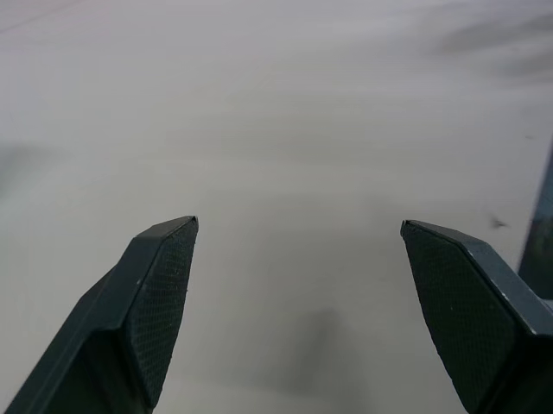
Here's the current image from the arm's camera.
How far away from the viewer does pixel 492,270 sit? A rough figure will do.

Pixel 492,270 sits about 7cm away.

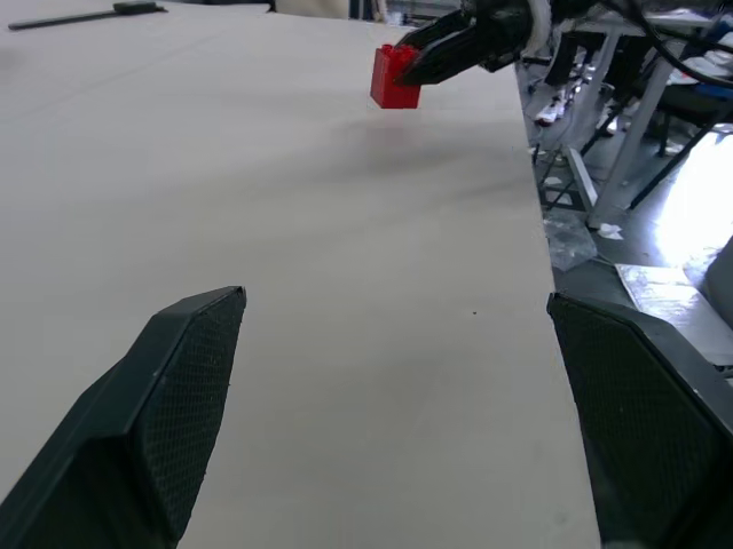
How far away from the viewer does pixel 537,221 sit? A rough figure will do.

Pixel 537,221 sits about 27cm away.

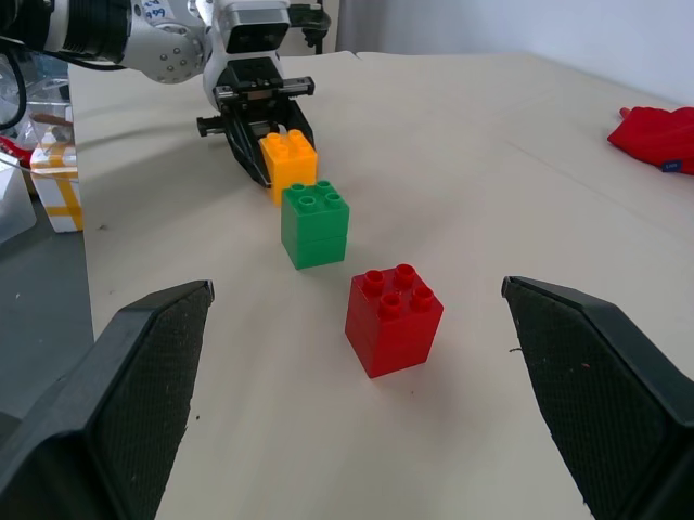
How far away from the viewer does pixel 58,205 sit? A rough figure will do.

Pixel 58,205 sits about 122cm away.

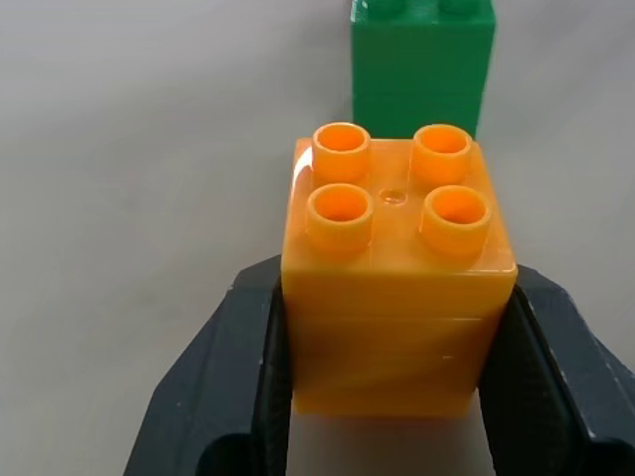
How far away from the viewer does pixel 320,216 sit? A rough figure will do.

Pixel 320,216 sits about 7cm away.

